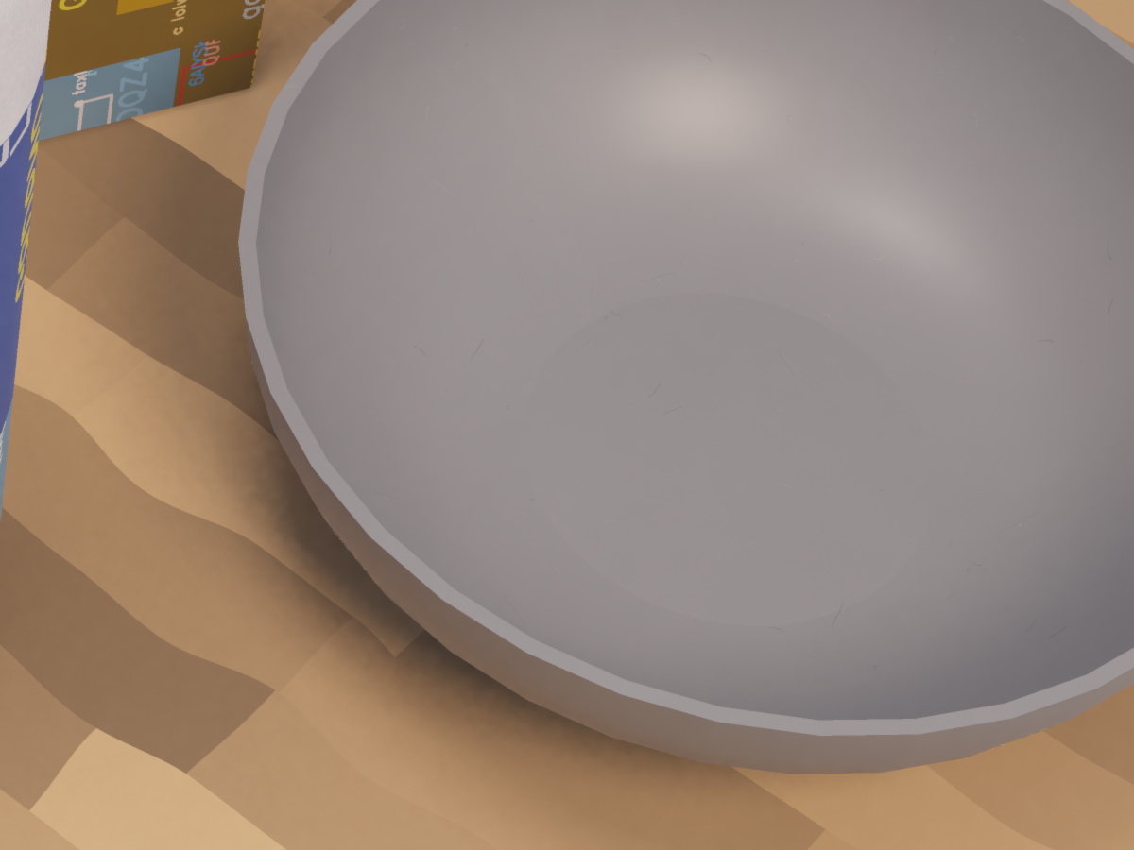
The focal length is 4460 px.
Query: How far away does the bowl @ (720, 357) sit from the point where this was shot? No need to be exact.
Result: about 82 cm
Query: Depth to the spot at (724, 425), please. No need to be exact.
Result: about 81 cm
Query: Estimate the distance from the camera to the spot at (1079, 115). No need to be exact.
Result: about 83 cm
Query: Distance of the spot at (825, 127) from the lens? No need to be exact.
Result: about 84 cm
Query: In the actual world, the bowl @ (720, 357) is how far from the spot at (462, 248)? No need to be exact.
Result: about 5 cm
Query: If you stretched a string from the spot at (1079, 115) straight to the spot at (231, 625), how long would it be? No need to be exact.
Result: about 19 cm
